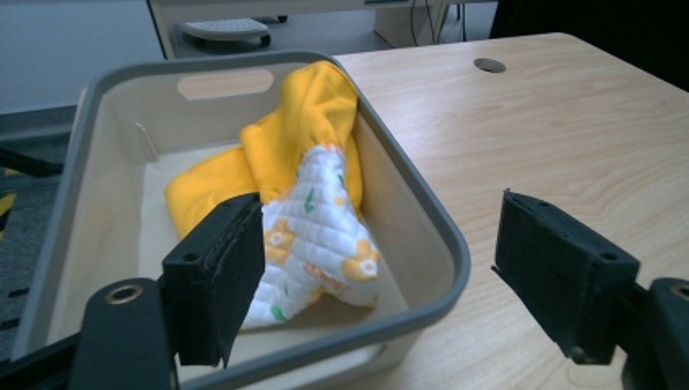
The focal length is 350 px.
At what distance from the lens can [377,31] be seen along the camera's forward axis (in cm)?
179.7

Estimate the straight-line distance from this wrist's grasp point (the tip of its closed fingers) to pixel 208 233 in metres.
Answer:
0.054

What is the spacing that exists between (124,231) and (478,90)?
17.50 inches

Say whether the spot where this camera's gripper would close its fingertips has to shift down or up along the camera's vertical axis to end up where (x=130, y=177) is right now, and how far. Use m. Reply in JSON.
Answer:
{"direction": "up", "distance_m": 0.021}

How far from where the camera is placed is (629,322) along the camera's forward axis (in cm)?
6.5

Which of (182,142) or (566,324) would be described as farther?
(182,142)

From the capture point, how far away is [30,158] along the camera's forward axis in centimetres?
109.8

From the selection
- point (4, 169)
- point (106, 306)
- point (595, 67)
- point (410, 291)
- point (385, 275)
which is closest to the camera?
point (106, 306)

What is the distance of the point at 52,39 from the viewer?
1.162 m

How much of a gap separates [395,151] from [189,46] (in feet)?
5.846

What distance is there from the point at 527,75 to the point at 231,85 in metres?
0.422

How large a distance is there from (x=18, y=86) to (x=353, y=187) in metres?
1.531

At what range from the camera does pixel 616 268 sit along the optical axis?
0.065 metres

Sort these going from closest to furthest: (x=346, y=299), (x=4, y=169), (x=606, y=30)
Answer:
(x=346, y=299), (x=606, y=30), (x=4, y=169)

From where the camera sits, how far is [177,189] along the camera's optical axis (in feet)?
0.893

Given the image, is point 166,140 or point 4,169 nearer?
point 166,140

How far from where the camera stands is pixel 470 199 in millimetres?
330

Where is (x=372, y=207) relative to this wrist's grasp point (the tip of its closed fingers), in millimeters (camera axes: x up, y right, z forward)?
(-2, 12, 162)

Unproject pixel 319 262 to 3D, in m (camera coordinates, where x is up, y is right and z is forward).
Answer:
(-0.036, -0.014, 0.191)

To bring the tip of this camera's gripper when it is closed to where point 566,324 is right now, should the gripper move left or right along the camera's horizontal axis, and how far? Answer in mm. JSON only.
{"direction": "right", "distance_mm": 37}

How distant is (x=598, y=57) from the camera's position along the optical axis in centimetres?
59.1

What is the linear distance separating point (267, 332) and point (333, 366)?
0.074m

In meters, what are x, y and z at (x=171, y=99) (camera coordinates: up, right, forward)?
(0.084, -0.153, 0.310)

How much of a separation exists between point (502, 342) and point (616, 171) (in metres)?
0.263

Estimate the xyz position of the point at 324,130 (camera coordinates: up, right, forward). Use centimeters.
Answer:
(4.0, -1.3, 22.1)

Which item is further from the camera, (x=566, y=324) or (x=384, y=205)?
(x=384, y=205)

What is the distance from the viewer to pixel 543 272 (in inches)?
3.18
